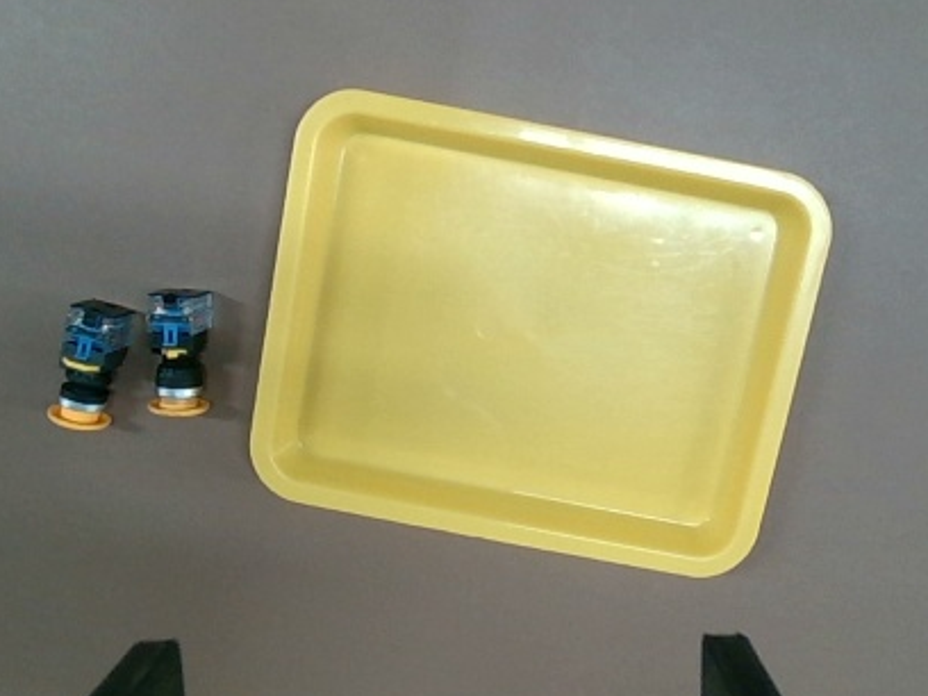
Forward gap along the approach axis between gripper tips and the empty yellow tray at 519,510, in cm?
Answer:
40.9 cm
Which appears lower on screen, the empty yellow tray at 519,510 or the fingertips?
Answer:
the fingertips
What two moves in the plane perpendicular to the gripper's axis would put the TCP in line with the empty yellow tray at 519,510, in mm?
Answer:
27 mm to the right and 107 mm down
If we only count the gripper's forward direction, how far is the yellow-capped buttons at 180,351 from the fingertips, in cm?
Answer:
39.1 cm
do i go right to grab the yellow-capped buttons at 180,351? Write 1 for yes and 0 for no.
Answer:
0
